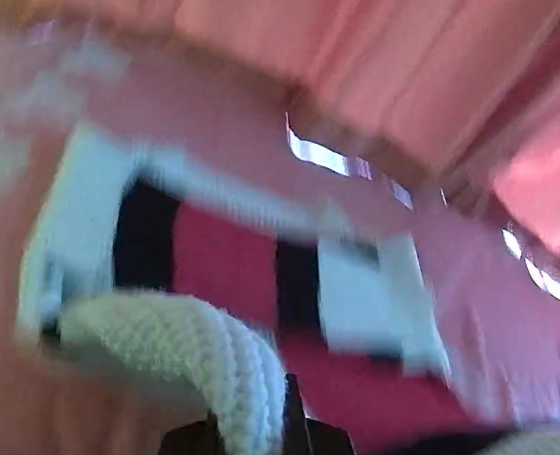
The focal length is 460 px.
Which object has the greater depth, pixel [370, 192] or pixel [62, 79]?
Pixel [370, 192]

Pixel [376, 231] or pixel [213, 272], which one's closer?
Pixel [213, 272]

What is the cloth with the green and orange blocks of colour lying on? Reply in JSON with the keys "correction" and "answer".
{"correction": "The cloth's blocks are white, black and red, not green and orange.", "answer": "It is lying on pink fabric."}

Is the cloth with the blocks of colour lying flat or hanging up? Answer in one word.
Flat

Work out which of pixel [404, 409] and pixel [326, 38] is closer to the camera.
Pixel [404, 409]

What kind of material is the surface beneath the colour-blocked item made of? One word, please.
Fabric

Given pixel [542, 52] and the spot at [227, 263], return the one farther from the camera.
Pixel [542, 52]

